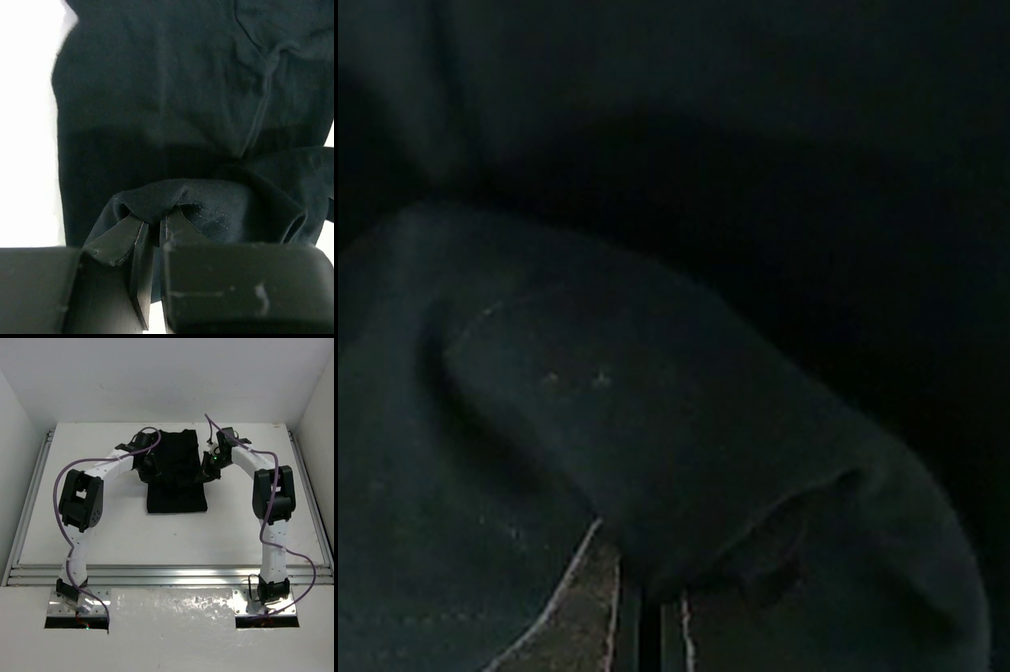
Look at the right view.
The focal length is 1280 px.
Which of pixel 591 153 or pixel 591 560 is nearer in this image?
pixel 591 560

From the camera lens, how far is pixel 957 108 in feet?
0.500

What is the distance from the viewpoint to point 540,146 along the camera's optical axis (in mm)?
189

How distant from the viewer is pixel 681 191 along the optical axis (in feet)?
0.587

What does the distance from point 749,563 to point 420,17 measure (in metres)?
0.106

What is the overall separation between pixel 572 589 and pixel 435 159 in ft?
0.327

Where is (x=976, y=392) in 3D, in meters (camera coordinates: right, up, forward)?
(0.040, -0.008, 0.169)

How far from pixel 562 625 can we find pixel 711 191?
0.082 m

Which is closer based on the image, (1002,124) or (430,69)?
(1002,124)

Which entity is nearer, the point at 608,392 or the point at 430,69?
the point at 608,392

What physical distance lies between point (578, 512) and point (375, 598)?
0.045 metres

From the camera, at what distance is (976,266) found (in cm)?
16.0

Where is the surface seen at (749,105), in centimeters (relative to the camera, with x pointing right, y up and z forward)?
(1.0, 3.0, 16.8)

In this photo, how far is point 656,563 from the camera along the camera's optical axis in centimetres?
12.4

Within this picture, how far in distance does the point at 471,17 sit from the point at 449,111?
0.016 metres

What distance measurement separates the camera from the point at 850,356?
0.176 m

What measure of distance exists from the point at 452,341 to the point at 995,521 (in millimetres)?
79

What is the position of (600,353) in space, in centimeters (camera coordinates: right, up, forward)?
(-0.8, -0.2, 14.8)

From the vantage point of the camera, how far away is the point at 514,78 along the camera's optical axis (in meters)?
0.187

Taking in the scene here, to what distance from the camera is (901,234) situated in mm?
164

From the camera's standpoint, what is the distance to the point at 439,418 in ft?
0.535
